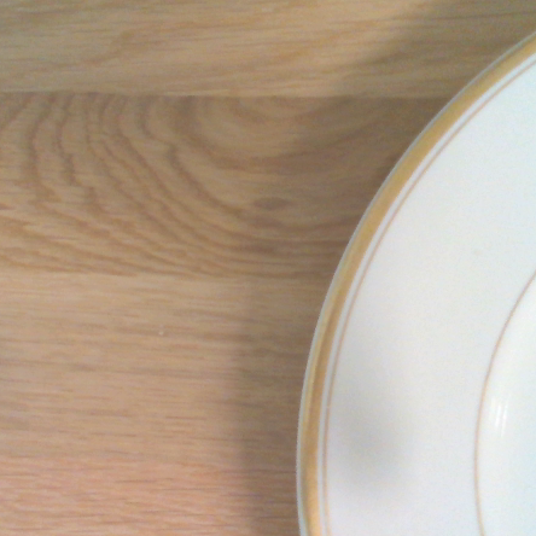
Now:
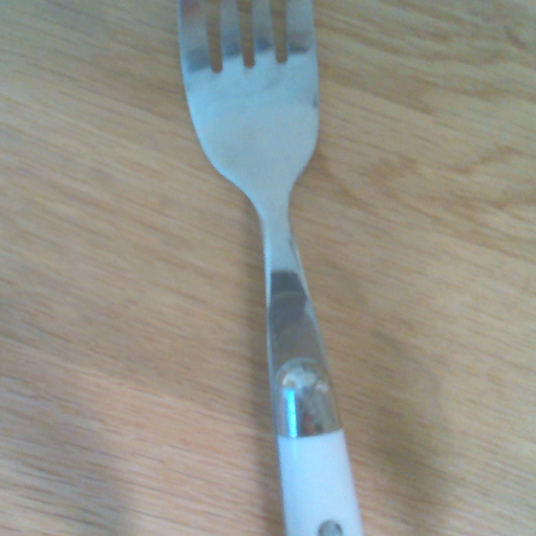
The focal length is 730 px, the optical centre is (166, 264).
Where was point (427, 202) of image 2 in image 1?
out of view
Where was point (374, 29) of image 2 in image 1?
out of view
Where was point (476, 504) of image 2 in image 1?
out of view
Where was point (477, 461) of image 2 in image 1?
out of view
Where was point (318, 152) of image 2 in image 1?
out of view
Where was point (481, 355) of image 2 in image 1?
out of view
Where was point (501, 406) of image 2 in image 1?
out of view
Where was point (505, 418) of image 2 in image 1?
out of view
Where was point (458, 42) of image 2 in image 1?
out of view
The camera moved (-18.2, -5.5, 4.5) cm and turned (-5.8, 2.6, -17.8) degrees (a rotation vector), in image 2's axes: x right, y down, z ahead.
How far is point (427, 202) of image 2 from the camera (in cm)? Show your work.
Same point in image 1: out of view, so can't triangulate
Depth by eye ≈ 15.4 cm
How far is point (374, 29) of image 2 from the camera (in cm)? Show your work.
Same point in image 1: out of view, so can't triangulate
Depth by eye ≈ 15.3 cm
